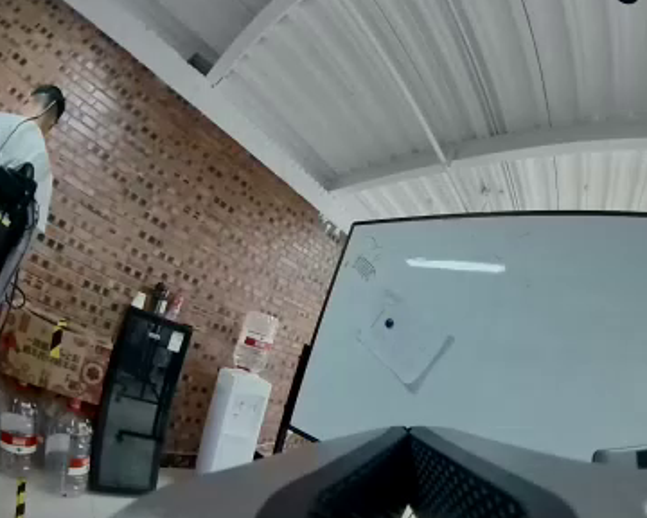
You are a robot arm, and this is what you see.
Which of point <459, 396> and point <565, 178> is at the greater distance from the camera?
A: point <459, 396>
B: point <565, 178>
B

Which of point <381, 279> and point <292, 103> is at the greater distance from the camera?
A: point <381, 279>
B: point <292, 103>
B

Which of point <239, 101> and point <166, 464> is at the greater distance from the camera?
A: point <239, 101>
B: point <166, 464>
A

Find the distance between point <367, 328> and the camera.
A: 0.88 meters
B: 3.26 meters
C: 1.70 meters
A

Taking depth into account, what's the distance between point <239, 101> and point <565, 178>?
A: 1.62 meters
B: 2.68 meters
B

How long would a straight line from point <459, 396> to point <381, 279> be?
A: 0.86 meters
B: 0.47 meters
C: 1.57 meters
B

